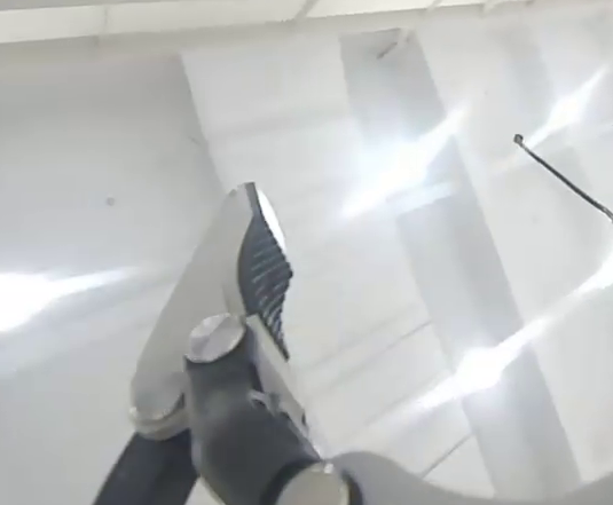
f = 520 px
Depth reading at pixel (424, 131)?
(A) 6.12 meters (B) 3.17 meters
(A)
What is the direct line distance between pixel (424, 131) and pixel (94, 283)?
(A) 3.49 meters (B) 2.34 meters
(A)
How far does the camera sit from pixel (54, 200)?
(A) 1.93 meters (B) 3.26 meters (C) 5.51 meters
(C)
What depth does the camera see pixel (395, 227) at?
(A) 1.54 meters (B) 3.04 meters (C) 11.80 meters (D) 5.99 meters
(D)
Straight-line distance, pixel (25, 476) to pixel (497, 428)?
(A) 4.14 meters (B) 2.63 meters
(A)
